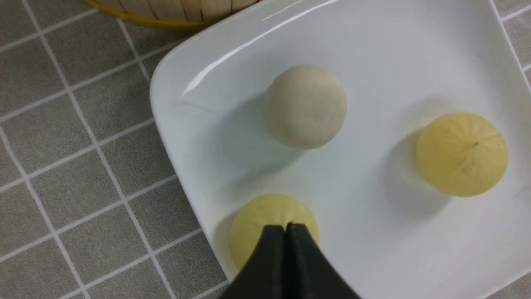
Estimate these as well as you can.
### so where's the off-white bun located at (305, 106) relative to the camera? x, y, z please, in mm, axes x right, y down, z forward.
(22, -28, 217)

